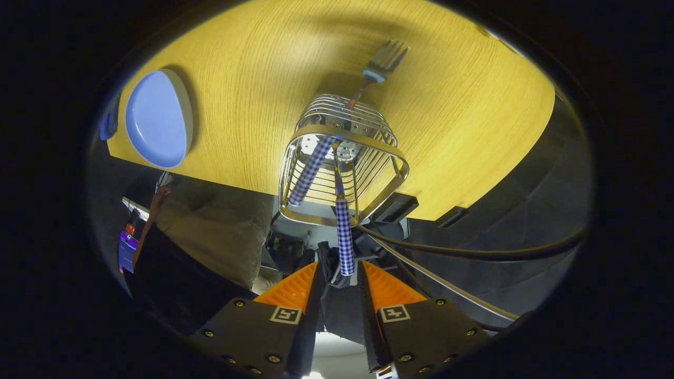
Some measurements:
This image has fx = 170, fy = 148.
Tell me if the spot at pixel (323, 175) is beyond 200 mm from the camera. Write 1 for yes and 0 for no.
1
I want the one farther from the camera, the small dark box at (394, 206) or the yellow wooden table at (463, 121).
small dark box
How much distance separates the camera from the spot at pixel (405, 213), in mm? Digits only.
306
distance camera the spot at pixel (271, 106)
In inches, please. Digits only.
6.1
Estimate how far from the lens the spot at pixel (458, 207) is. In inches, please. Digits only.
12.6
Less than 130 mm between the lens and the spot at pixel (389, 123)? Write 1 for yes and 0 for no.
0
